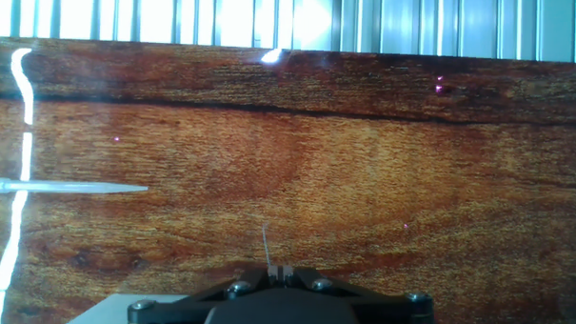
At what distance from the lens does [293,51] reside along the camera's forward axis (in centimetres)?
42.8

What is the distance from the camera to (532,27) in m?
0.428

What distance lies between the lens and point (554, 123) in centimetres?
42.6

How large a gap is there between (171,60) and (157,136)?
77mm

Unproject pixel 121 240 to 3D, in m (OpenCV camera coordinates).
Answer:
(-0.163, 0.077, 0.425)

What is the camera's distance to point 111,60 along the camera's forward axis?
1.396 ft

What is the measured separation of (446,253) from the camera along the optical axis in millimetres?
425

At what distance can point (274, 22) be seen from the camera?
0.429 metres

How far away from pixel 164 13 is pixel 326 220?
10.28 inches

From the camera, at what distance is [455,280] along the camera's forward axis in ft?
1.394

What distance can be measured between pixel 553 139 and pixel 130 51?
42.6 centimetres

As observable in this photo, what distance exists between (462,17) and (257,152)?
0.802 feet

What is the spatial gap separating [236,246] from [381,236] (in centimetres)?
14.3

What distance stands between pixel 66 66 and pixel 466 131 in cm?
40.0

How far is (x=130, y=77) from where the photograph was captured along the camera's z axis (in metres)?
0.426

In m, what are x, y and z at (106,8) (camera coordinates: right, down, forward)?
(-0.181, -0.153, 0.428)

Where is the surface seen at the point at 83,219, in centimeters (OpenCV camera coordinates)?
(-20.1, 5.6, 42.5)

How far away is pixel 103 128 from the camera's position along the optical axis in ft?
1.396
